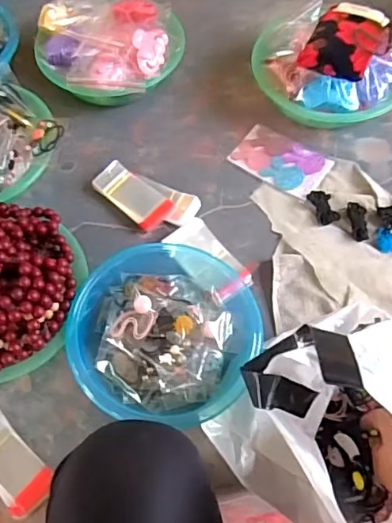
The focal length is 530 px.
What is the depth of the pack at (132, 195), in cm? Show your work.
Opposite edges: (102, 169), (163, 220)
True size ≈ 11.5 cm
Size in the image = √((163 − 102)² + (220 − 169)²) = 80 px
Distance from the camera = focal length × true size ÷ size in the image = 530 × 11.5 ÷ 80 = 76.2 cm
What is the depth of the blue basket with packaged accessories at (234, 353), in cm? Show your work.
Opposite edges: (64, 335), (264, 335)
True size ≈ 24.5 cm
Size in the image = 264 − 64 = 200 px
Distance from the camera = focal length × true size ÷ size in the image = 530 × 24.5 ÷ 200 = 64.9 cm
